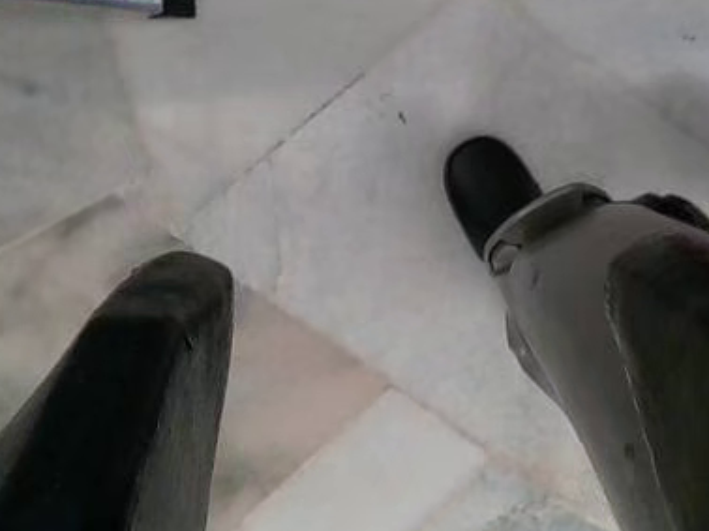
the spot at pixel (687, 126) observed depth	0.606 m
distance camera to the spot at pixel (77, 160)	0.638 m
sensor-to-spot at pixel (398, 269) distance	0.640 m
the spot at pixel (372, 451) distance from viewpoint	0.673 m
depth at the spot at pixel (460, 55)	0.605 m
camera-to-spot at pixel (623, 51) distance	0.597 m
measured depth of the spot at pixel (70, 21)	0.616 m
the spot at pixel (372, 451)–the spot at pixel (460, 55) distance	0.348 m
